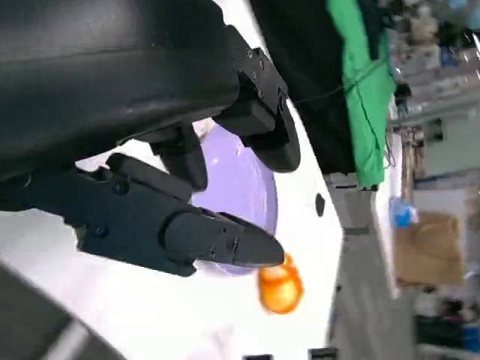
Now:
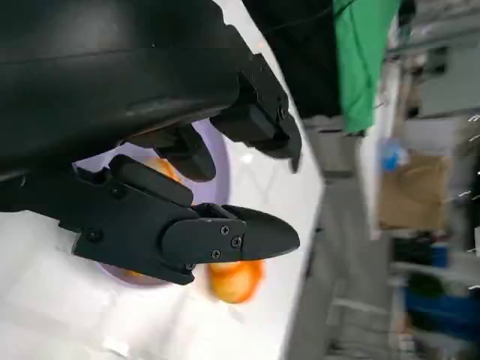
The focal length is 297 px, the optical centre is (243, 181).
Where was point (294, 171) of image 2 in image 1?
[319, 215]
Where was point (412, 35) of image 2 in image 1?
[409, 110]
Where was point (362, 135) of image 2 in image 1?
[375, 190]
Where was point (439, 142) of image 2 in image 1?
[450, 212]
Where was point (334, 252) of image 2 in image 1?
[353, 325]
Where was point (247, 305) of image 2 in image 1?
[287, 326]
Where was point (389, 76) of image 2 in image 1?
[394, 144]
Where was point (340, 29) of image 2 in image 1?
[351, 101]
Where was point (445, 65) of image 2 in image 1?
[442, 134]
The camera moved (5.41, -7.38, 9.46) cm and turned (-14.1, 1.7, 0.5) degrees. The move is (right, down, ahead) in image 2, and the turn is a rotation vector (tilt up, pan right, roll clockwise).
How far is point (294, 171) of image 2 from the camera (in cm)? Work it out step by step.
In image 1: (319, 215)
Lens distortion: small
Corrected for the turn = (319, 215) rotated by (14.1, -1.7, -0.5) degrees = (310, 141)
Disparity in y = 141 - 171 = -30 px
Pixels from centre = 141 - 181 = -40 px
Depth = (focal length * move down - pixels from centre * move ahead) / disparity = (297 * (-7.38) - (-40) * 9.46) / (-30) = (-2191.86 - (-378.4)) / (-30) = -1813.46 / (-30) = 60.4 cm
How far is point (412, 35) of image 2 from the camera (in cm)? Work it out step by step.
In image 1: (409, 110)
Lens distortion: small
Corrected for the turn = (409, 110) rotated by (14.1, -1.7, -0.5) degrees = (412, 27)
Disparity in y = 27 - 35 = -8 px, too small to triangulate
Depth by eye ~ 122.1 cm
